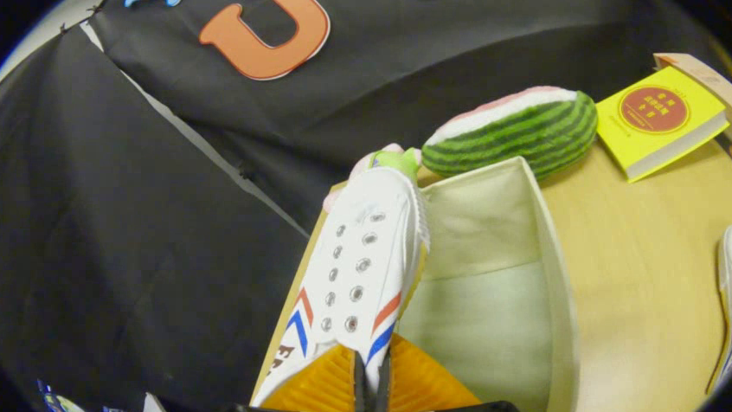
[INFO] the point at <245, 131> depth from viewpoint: 28.6in
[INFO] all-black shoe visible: false
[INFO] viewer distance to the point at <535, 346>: 7.9in
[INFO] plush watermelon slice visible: true
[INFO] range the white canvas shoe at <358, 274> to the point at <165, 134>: 34.0in
